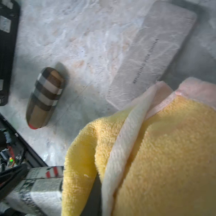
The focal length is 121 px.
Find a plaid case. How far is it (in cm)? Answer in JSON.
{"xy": [45, 97], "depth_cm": 28.6}
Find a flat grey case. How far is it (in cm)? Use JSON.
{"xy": [152, 54], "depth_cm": 18.1}
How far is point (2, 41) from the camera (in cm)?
34.9
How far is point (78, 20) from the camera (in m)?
0.278
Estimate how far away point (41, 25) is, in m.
0.332
